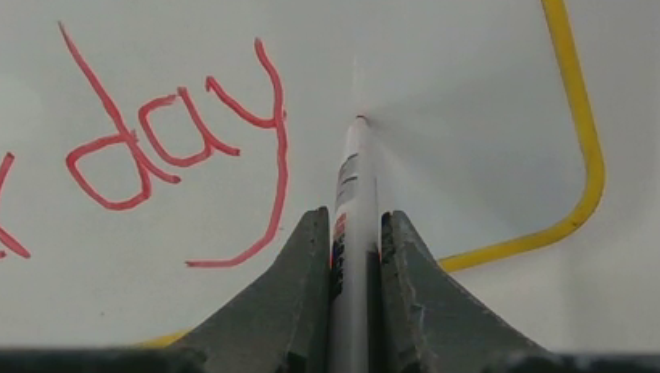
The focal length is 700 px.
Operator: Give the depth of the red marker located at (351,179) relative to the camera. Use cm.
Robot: The camera is 17.1cm from the red marker located at (351,179).
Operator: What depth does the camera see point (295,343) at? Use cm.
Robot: Approximately 8.0cm.
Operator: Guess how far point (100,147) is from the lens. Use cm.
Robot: It's about 22.8cm away.
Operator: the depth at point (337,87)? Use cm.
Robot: Depth: 20.4cm.
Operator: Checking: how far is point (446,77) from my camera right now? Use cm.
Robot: 20.6cm or so.
